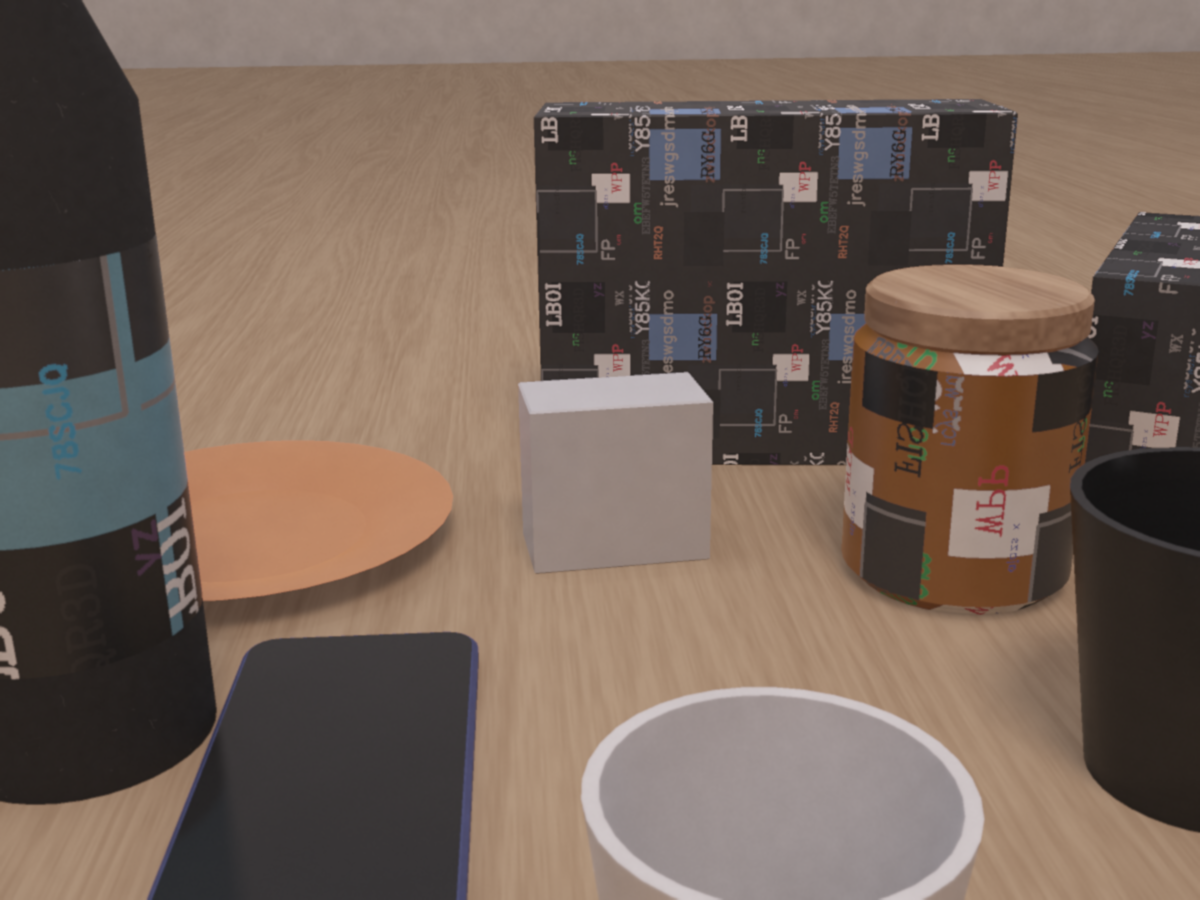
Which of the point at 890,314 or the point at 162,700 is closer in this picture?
the point at 162,700

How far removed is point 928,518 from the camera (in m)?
0.45

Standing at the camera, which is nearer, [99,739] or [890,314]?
[99,739]

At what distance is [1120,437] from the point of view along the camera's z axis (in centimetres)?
51.0

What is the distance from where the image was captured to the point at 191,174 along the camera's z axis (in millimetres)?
1543

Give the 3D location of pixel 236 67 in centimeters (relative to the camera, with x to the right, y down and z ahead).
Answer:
(-96.9, -102.0, 346.1)

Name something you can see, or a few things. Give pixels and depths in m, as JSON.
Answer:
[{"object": "box", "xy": [753, 244], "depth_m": 0.570}]

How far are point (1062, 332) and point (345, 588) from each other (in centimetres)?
27.1

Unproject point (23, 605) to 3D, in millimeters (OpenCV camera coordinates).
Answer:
(-151, 41, 340)

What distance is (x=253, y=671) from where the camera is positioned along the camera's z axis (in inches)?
16.27

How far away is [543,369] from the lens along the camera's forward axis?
593mm

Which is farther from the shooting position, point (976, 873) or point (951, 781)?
point (976, 873)

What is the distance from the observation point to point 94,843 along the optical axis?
345 mm

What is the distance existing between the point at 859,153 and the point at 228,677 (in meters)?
0.33

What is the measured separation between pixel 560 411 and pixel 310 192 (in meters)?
1.01

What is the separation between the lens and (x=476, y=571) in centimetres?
50.1

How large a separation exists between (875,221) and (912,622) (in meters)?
0.19

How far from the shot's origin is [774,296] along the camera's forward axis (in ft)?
1.89
